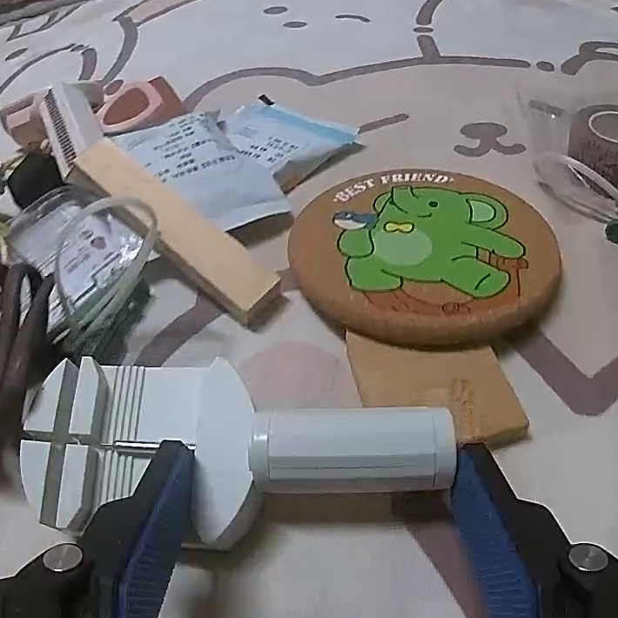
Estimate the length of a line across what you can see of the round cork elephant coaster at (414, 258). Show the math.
Actual size: about 9.3 cm
Edge pixels: (289, 257), (560, 257)
Size in the image = 560 - 289 = 271 px
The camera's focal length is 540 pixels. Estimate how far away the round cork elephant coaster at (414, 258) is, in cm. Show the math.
Depth = focal length * actual size / size in the image = 540 * 9.3 / 271 = 18.5 cm
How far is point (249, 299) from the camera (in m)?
0.169
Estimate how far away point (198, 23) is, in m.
0.374
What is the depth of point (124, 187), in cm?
18.3
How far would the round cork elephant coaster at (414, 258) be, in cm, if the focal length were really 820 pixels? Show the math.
Depth = focal length * actual size / size in the image = 820 * 9.3 / 271 = 28.1 cm
